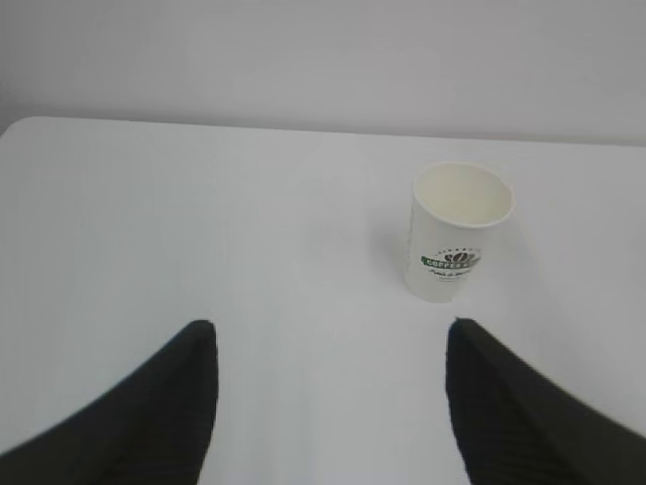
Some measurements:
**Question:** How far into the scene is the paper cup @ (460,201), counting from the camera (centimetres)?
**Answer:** 47.5 cm

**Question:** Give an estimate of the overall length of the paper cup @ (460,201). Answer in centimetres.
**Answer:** 12.9 cm

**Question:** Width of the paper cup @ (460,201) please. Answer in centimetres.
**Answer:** 7.4 cm

